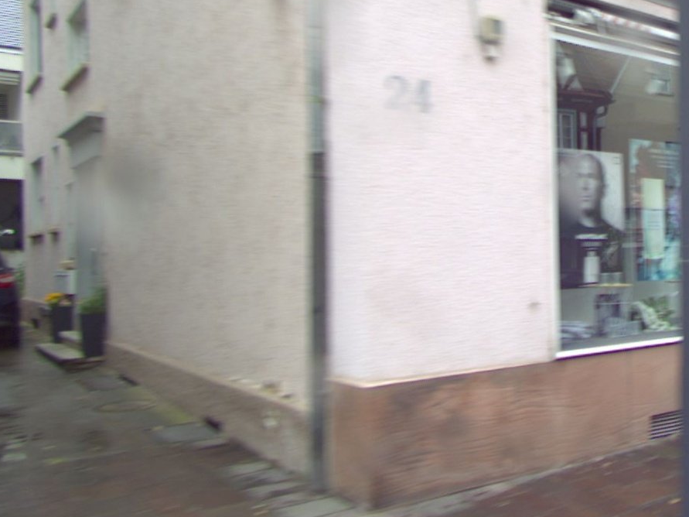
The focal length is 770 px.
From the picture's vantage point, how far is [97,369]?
9.94 m

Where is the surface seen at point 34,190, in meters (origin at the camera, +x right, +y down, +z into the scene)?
(-5.70, -1.25, 15.87)

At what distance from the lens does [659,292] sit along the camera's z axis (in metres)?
7.02

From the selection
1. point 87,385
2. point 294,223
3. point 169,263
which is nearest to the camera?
point 294,223

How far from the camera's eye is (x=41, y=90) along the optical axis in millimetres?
14547

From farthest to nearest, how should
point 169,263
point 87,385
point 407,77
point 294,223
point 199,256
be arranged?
point 87,385 → point 169,263 → point 199,256 → point 294,223 → point 407,77

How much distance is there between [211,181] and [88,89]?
5.09 m

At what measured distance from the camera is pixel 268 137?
570 cm

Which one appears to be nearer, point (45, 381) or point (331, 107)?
point (331, 107)

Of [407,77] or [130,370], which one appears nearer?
[407,77]

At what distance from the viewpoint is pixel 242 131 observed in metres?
6.12

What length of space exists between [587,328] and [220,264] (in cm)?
304

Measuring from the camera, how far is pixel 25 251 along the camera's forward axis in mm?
16433

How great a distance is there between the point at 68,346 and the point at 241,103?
6.18 metres

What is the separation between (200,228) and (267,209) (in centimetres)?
147

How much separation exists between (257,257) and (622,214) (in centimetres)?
301

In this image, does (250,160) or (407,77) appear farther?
(250,160)

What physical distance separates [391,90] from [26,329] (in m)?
11.8

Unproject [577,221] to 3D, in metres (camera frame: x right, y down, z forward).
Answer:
(1.86, -0.29, 5.94)

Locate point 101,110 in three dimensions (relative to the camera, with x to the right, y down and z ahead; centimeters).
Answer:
(-293, -178, 1026)

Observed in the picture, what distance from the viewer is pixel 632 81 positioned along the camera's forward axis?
259 inches

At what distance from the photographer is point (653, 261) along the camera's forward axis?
6368 mm

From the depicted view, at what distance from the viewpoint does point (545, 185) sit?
16.6 ft
